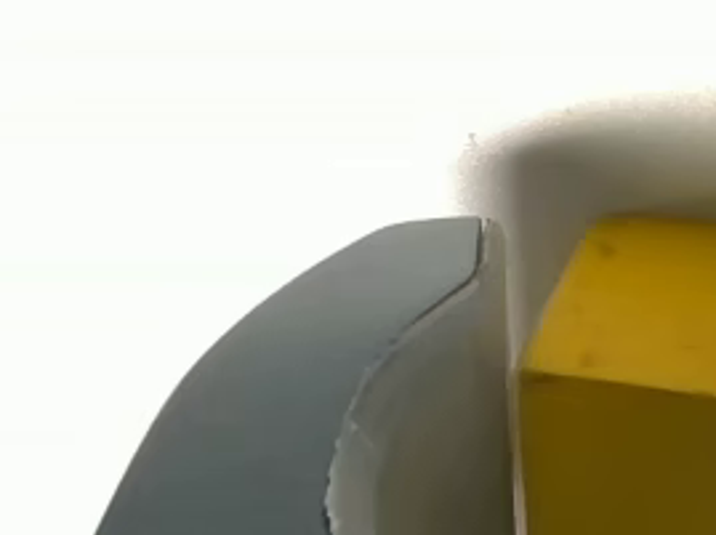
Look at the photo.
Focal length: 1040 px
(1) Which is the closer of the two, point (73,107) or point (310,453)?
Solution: Point (310,453).
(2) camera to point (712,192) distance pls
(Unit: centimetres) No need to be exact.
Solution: 14cm.
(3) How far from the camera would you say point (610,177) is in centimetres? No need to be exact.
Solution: 14cm.
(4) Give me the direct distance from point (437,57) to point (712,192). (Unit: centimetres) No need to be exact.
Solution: 4cm.
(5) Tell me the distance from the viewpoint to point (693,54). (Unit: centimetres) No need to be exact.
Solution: 13cm.
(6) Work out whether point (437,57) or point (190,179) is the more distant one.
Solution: Point (190,179).
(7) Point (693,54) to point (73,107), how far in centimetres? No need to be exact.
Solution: 10cm.
